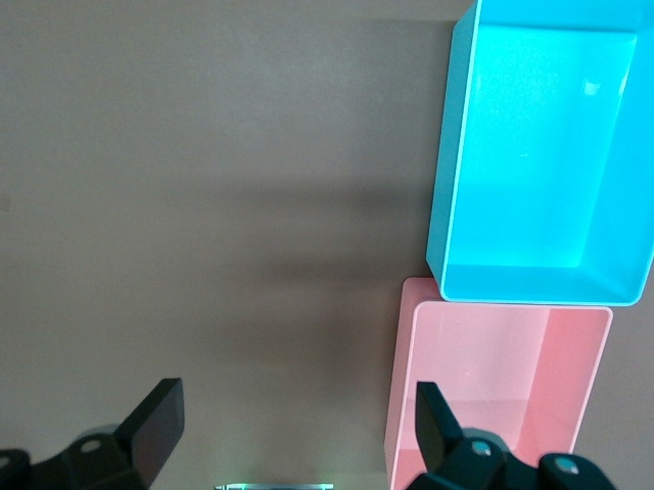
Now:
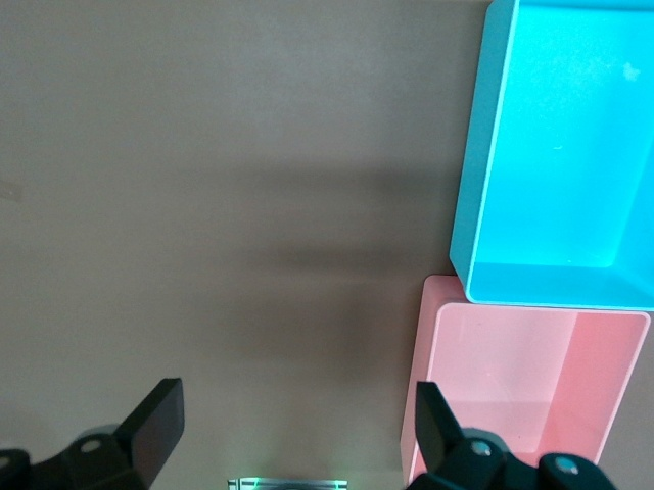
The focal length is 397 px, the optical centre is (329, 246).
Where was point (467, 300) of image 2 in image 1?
[442, 298]
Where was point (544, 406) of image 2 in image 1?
[521, 404]
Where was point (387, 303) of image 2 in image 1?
[368, 305]
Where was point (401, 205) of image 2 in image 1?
[379, 211]
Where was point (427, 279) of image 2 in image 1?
[405, 281]
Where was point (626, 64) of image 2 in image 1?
[584, 79]
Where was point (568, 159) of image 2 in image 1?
[534, 166]
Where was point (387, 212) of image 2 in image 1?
[366, 218]
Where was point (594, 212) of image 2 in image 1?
[560, 216]
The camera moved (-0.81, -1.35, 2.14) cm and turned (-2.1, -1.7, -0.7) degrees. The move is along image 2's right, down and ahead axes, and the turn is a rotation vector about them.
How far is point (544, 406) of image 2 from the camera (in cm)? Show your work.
Same point in image 1: (521, 404)
Lens distortion: small
Without the rotation = (521, 404) rotated by (2.1, 1.7, 0.7) degrees = (531, 392)
Shift in y = 392 − 406 = -14 px
Pixels from centre = 392 − 246 = 146 px
Depth = (focal length × move down − pixels from centre × move ahead) ÷ shift = (397 × (-1.35) − 146 × 2.14) ÷ (-14) = (-535.95 − 312.44) ÷ (-14) = -848.39 ÷ (-14) = 60.6 cm
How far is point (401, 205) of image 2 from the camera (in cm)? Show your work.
Same point in image 1: (379, 211)
Lens distortion: small
Without the rotation = (379, 211) rotated by (2.1, 1.7, 0.7) degrees = (392, 197)
Shift in x = 392 − 401 = -9 px, too small to triangulate
Depth ≈ 49.5 cm
